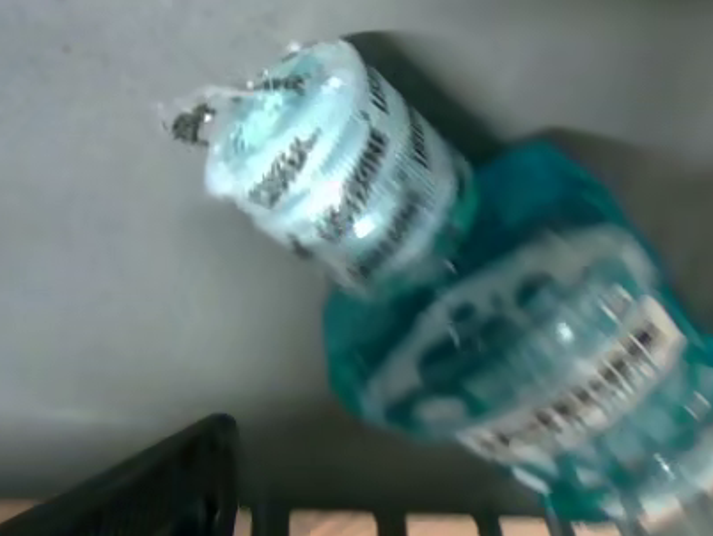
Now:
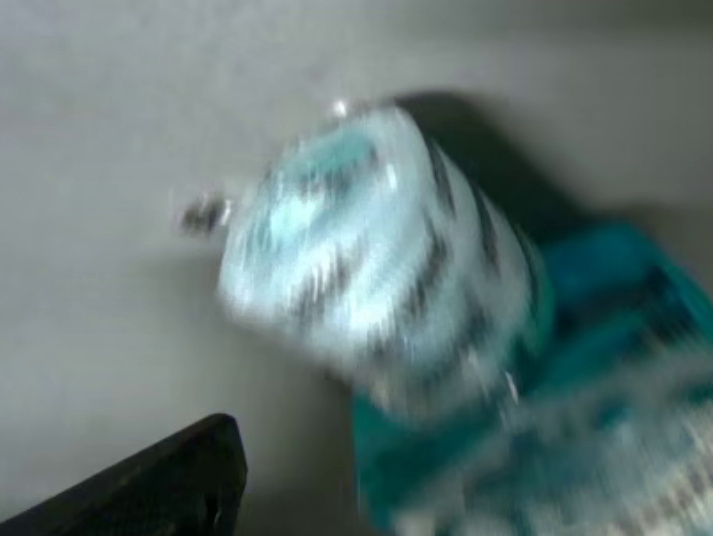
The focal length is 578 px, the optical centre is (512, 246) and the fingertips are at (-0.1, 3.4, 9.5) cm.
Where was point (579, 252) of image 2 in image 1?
[503, 167]
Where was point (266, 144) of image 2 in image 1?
[235, 77]
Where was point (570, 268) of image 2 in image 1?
[495, 180]
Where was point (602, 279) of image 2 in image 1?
[520, 183]
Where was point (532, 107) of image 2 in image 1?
[456, 47]
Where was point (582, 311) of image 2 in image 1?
[505, 211]
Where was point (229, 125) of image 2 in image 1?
[202, 62]
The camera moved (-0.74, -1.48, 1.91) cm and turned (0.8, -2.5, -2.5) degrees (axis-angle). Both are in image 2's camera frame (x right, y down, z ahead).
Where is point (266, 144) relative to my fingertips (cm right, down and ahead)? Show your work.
In image 1: (235, 77)
Lens distortion: small
Corrected for the turn = (235, 77) rotated by (-0.8, 2.5, 2.5) degrees = (274, 78)
Parallax in y = 78 - 144 = -66 px
Pixels from centre = 78 - 246 = -168 px
Depth = (focal length * move down - pixels from centre * move ahead) / parallax = (578 * (-1.48) - (-168) * 1.91) / (-66) = (-855.44 - (-320.88)) / (-66) = -534.56 / (-66) = 8.1 cm
Right of the camera = (x - centre x) * depth / focal length = (266 - 512) * 8.1 / 578 = -3.4 cm
Down from the camera = (y - centre y) * depth / focal length = (144 - 246) * 8.1 / 578 = -1.4 cm
Offset = (right, down, depth) - fingertips = (-3.4, -1.4, 8.1) - (-0.1, 3.4, 9.5) = (-3.3, -4.8, -1.4) cm
Between the fingers? no
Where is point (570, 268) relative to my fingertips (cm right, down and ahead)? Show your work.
In image 1: (495, 180)
Lens distortion: small
Corrected for the turn = (495, 180) rotated by (-0.8, 2.5, 2.5) degrees = (523, 188)
Parallax in y = 188 - 268 = -80 px
Pixels from centre = 188 - 246 = -58 px
Depth = (focal length * move down - pixels from centre * move ahead) / parallax = (578 * (-1.48) - (-58) * 1.91) / (-80) = (-855.44 - (-110.78)) / (-80) = -744.66 / (-80) = 9.3 cm
Right of the camera = (x - centre x) * depth / focal length = (570 - 512) * 9.3 / 578 = 0.9 cm
Down from the camera = (y - centre y) * depth / focal length = (268 - 246) * 9.3 / 578 = 0.4 cm
Offset = (right, down, depth) - fingertips = (0.9, 0.4, 9.3) - (-0.1, 3.4, 9.5) = (1.0, -3.0, -0.2) cm
Between the fingers? no
